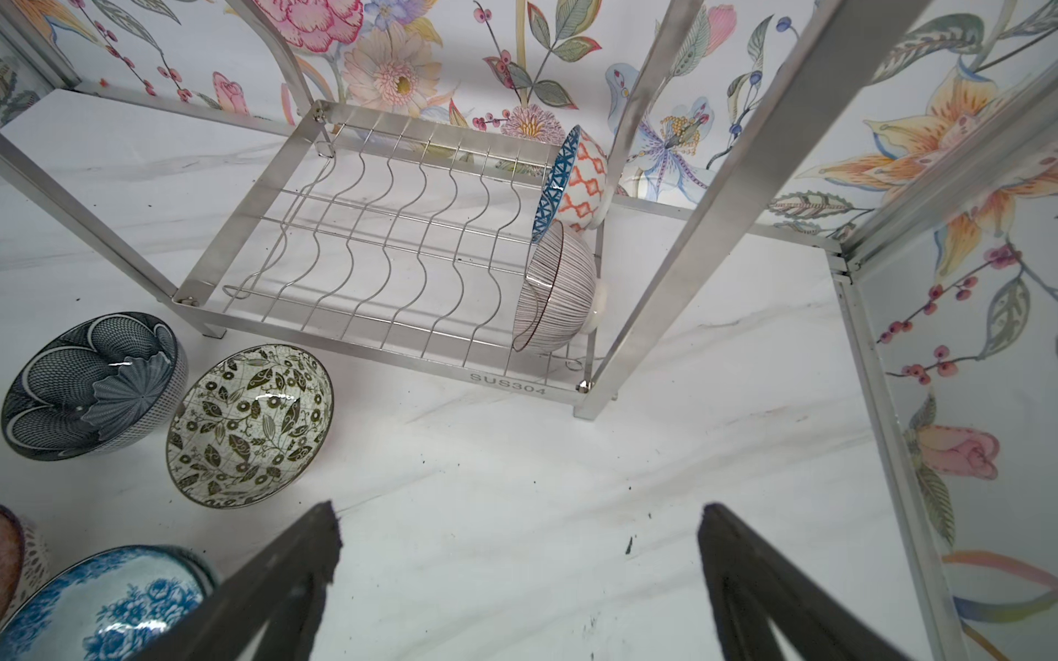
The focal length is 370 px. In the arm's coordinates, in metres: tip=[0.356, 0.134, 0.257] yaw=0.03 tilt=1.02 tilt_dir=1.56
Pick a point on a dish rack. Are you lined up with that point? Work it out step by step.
Dish rack: pixel (503, 380)
Going straight down, the gripper lands at: (494, 545)
Offset right in the image ≈ 0.003 m
Offset up in the image ≈ 0.110 m
Image right, in the arm's axes = (cos(yaw), sin(yaw)) = (cos(0.03), sin(0.03)) = (1.000, 0.030)
Image up, in the arm's axes = (-sin(yaw), cos(yaw)) = (-0.030, 1.000)
Move = offset right × image right + offset up × image up = 0.003 × (1.000, 0.030) + 0.110 × (-0.030, 1.000) = (0.000, 0.110) m
Target = tip + move = (0.356, 0.134) + (0.000, 0.110) = (0.356, 0.244) m
Distance to move = √(0.000² + 0.110²) = 0.110 m
Lined up (within 0.02 m)? 0.110 ≥ 0.02, so no
